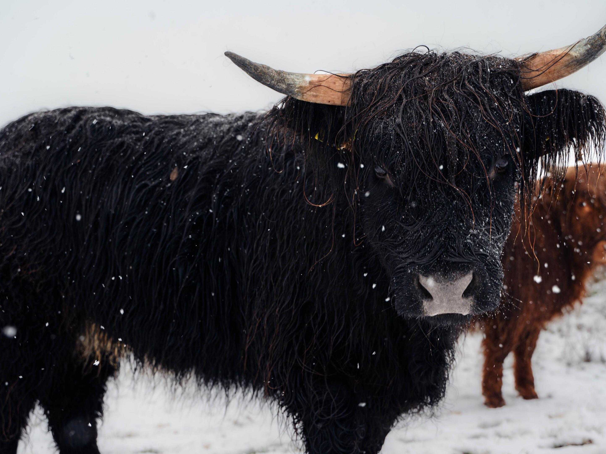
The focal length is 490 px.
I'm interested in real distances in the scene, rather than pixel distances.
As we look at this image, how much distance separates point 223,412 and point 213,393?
0.61 meters

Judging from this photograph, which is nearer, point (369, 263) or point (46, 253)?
point (369, 263)

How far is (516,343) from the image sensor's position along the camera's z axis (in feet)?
14.1

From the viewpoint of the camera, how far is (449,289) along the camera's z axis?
5.00 feet

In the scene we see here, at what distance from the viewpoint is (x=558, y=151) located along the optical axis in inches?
80.1

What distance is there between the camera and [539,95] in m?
1.97

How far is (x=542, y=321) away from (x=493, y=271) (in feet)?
10.6

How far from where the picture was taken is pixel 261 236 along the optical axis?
225cm

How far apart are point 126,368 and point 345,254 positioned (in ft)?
15.8

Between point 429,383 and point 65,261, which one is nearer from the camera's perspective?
point 429,383

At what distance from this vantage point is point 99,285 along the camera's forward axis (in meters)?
2.51

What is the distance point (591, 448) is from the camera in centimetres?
317

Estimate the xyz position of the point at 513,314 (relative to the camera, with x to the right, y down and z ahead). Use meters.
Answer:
(1.79, 0.74, 4.14)

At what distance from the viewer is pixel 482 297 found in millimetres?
1582

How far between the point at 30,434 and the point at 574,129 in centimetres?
426

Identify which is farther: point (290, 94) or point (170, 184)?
point (170, 184)

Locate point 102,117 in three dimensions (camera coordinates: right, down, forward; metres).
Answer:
(-1.11, -0.61, 2.77)

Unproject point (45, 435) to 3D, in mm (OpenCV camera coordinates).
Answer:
(-2013, 1637, 3926)

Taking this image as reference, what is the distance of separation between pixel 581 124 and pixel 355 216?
3.28 ft

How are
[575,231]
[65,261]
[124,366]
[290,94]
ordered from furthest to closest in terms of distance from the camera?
[575,231]
[124,366]
[65,261]
[290,94]

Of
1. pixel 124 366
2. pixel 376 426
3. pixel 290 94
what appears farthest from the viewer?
pixel 124 366

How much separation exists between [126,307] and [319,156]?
1.26m

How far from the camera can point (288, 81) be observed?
72.1 inches
